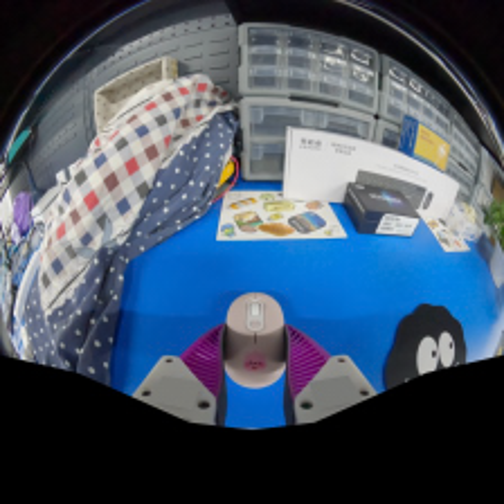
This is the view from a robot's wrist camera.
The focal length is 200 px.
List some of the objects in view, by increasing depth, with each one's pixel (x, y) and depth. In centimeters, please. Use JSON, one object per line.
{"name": "small black box", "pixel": [372, 210], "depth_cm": 27.7}
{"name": "clear plastic drawer cabinet", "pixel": [388, 133], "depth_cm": 29.5}
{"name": "clear plastic drawer cabinet", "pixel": [264, 122], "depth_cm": 32.3}
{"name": "food sticker sheet", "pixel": [244, 214], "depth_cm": 34.6}

